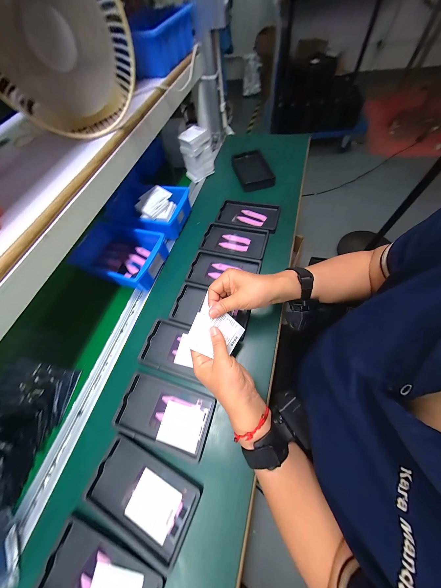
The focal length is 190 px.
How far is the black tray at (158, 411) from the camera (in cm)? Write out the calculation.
Edges: (123, 396), (207, 433)
Actual span ≈ 15.8 cm
Span in the image = √((207 - 123)² + (433 - 396)²) = 92 px
Depth = focal length · actual span / span in the image = 190 · 15.8 / 92 = 32.6 cm
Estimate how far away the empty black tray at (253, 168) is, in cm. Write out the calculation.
Edges: (248, 151), (259, 190)
Actual span ≈ 12.4 cm
Span in the image = √((259 - 248)² + (190 - 151)²) = 41 px
Depth = focal length · actual span / span in the image = 190 · 12.4 / 41 = 57.5 cm
